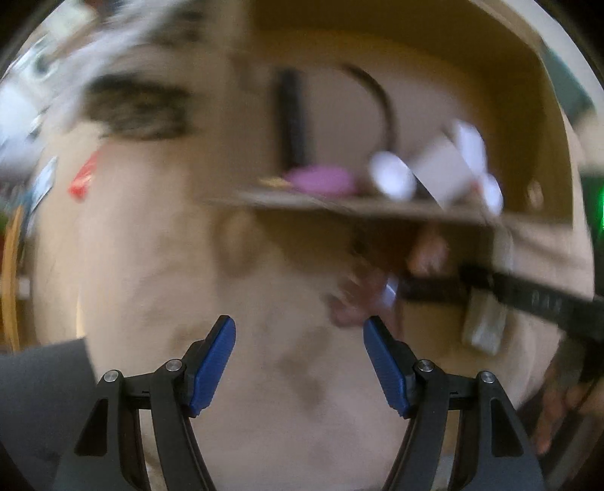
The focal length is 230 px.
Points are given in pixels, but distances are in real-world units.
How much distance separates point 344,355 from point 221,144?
0.185 meters

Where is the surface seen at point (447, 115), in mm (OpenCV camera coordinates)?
(144, -137, 161)

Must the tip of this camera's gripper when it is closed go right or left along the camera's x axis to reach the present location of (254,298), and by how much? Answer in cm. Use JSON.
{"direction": "left", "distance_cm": 3.0}

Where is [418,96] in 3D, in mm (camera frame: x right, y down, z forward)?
(109, -148, 157)

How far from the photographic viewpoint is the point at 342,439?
0.136m

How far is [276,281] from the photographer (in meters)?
0.153

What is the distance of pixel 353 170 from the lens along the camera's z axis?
16.8cm

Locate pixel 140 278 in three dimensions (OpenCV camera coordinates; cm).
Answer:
(-12.3, 1.7, 14.9)

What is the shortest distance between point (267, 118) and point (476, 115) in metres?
0.220

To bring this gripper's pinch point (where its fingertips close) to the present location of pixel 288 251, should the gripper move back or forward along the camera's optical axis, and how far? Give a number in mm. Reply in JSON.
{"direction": "forward", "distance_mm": 26}

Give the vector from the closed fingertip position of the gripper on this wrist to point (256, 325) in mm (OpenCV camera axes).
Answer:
(-28, 11, 17)

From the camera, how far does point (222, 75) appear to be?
0.435 ft

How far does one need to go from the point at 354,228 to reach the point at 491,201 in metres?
0.120

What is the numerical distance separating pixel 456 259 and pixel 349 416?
0.482 feet

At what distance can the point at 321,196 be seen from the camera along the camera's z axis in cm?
15.1

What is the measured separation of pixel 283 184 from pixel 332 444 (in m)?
0.199

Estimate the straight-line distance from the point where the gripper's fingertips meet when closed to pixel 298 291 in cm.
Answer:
2.6

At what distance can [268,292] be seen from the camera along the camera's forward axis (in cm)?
15.2

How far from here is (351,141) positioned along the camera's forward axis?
0.164 meters

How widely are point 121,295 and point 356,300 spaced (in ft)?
0.599

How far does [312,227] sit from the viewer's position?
16.0cm

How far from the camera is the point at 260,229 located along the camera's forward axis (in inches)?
6.21
